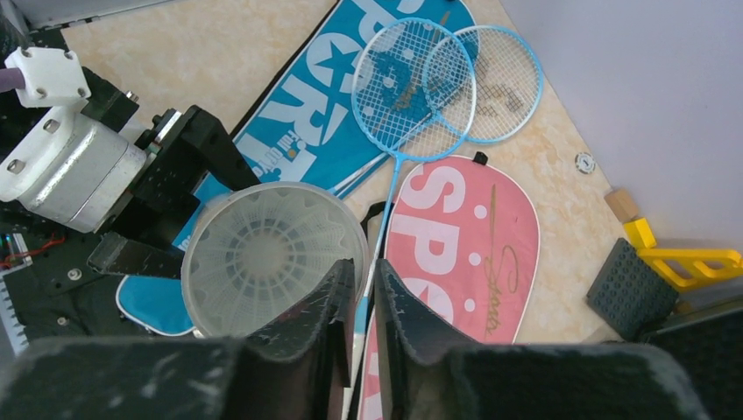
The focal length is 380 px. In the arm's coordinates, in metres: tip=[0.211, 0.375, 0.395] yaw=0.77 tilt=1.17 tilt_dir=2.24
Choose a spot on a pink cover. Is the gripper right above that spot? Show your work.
Pink cover: pixel (463, 234)
Spot straight below the gripper: (299, 305)
Offset right in the picture ≈ 0.228 m
Offset up in the picture ≈ 0.103 m
Picture right, in the arm's axes = (cos(yaw), sin(yaw)) = (cos(0.77), sin(0.77)) = (0.718, 0.696)
Picture up, in the arm's axes = (-sin(yaw), cos(yaw)) = (-0.696, 0.718)
Move = offset right · picture right + offset up · picture up = 0.228 · (0.718, 0.696) + 0.103 · (-0.696, 0.718) = (0.092, 0.233) m
New position = tip + move = (0.211, 0.375) + (0.092, 0.233) = (0.303, 0.608) m
Distance to move = √(0.092² + 0.233²) = 0.251 m
Lined up (within 0.02 m)? 0.251 ≥ 0.02, so no
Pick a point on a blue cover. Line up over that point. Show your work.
Blue cover: pixel (302, 143)
Spot straight below the gripper: (299, 305)
Offset right in the picture ≈ -0.007 m
Offset up in the picture ≈ 0.230 m
Picture right, in the arm's axes = (cos(yaw), sin(yaw)) = (cos(0.77), sin(0.77)) = (0.718, 0.696)
Picture up, in the arm's axes = (-sin(yaw), cos(yaw)) = (-0.696, 0.718)
Move = offset right · picture right + offset up · picture up = -0.007 · (0.718, 0.696) + 0.230 · (-0.696, 0.718) = (-0.165, 0.160) m
New position = tip + move = (0.211, 0.375) + (-0.165, 0.160) = (0.046, 0.535) m
Distance to move = √((-0.165)² + 0.160²) = 0.230 m
Already lined up (within 0.02 m)? 0.230 ≥ 0.02, so no
